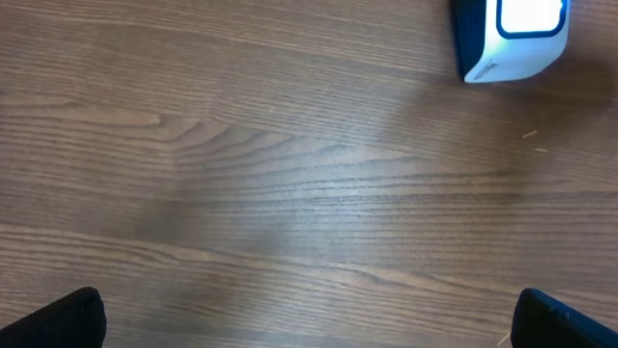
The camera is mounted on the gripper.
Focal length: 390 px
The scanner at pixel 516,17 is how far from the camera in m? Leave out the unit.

0.367

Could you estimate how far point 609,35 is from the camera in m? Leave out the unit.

0.462

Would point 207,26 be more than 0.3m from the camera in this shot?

Yes

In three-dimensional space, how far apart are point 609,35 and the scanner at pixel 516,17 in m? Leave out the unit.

0.188

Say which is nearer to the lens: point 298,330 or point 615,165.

point 298,330

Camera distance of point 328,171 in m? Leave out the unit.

0.397

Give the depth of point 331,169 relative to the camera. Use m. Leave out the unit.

0.398

